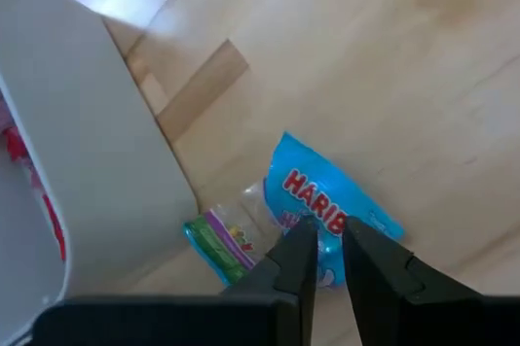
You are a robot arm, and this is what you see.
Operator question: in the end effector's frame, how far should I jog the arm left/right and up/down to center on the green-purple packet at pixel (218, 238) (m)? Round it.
left: 0.05 metres and down: 0.03 metres
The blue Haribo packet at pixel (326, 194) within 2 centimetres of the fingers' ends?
no
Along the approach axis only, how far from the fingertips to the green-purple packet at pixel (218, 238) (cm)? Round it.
4 centimetres
